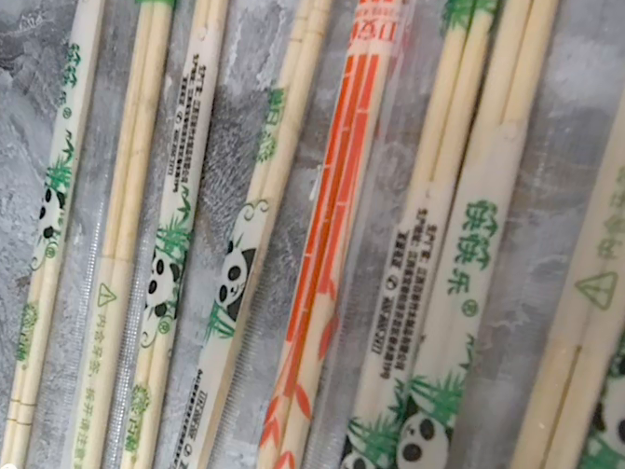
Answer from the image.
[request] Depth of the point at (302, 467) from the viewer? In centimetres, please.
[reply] 15.3 centimetres
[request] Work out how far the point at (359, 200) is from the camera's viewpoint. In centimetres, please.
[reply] 15.9 centimetres
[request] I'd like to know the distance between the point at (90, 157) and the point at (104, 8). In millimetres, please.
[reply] 46 millimetres
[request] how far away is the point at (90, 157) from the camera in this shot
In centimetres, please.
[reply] 20.3 centimetres
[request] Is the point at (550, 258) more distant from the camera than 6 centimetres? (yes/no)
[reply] Yes
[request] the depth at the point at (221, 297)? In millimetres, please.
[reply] 168 millimetres
